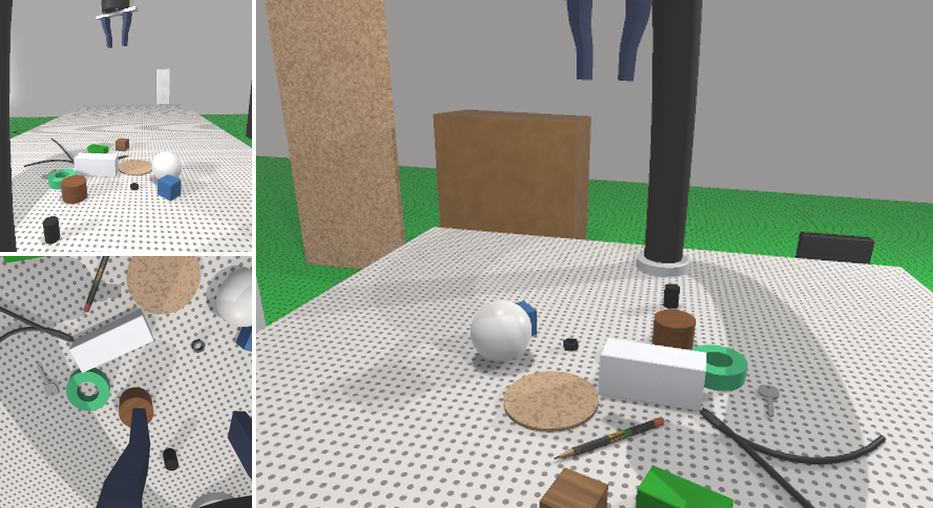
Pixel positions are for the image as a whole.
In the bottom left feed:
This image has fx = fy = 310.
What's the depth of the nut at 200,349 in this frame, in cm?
It's about 42.6cm away.
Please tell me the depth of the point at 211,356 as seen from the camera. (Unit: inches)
Looks like 17.2in.
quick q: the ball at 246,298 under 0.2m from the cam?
No
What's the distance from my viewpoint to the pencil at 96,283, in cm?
The pencil at 96,283 sits about 39.0cm away.
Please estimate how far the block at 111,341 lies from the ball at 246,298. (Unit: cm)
Roughly 16.1cm.
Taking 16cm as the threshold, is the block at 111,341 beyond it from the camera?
Yes
